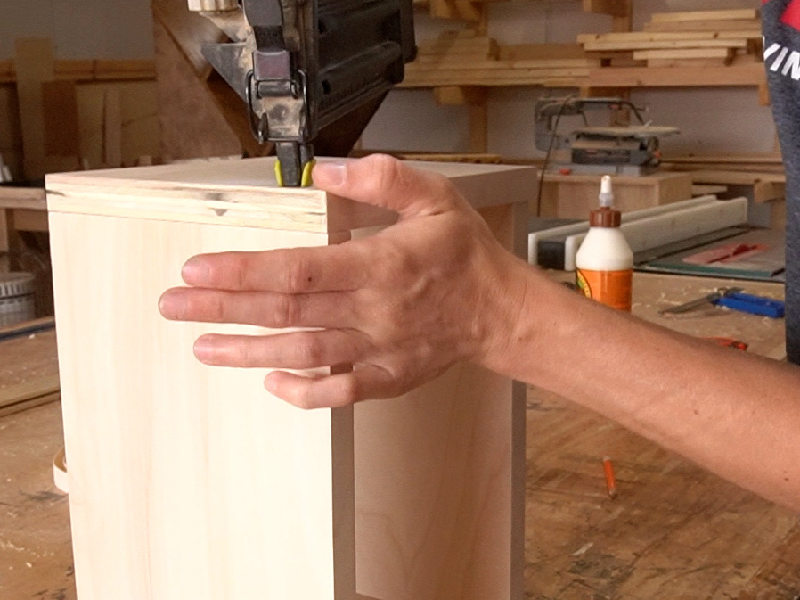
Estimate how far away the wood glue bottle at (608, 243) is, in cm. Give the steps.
Edge pixels: (604, 175), (604, 304)
True size across the view ≈ 21.7 cm
Size in pixels = 304 − 175 = 129 px
Focal length ≈ 1040 px
Distance from the camera = focal length × true size / size in pixels = 1040 × 21.7 / 129 = 174.9 cm
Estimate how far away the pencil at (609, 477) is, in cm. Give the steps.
Edge pixels: (605, 457), (613, 497)
True size across the view ≈ 5.0 cm
Size in pixels = √((613 − 605)² + (497 − 457)²) = 41 px
Distance from the camera = focal length × true size / size in pixels = 1040 × 5.0 / 41 = 126.8 cm
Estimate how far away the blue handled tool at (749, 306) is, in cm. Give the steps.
Edge pixels: (717, 299), (784, 313)
True size across the view ≈ 13.2 cm
Size in pixels = √((784 − 717)² + (313 − 299)²) = 68 px
Distance from the camera = focal length × true size / size in pixels = 1040 × 13.2 / 68 = 201.9 cm
